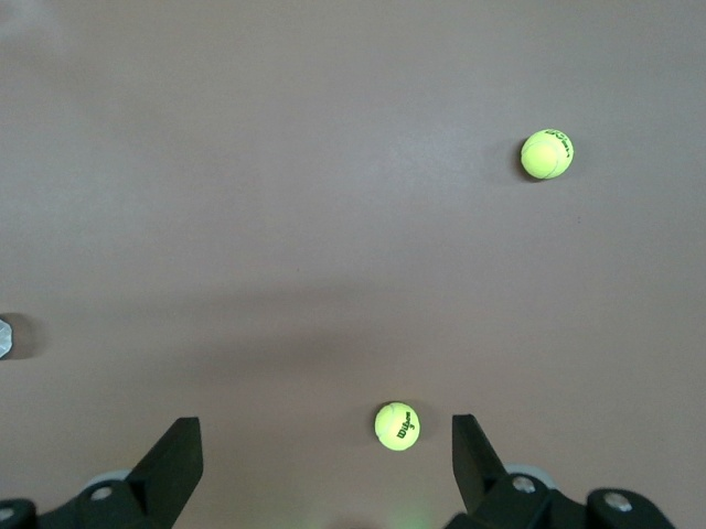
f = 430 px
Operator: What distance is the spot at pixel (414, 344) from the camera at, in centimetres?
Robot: Roughly 67 cm.
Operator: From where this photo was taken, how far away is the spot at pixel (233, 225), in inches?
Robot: I'd estimate 26 in.
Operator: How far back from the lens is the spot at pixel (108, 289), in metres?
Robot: Looks like 0.67 m.
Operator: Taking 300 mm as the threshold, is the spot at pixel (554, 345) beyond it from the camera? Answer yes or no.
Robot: yes
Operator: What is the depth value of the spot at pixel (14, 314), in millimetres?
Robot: Close to 682 mm.
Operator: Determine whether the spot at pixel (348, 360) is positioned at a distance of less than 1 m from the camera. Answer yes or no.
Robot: yes
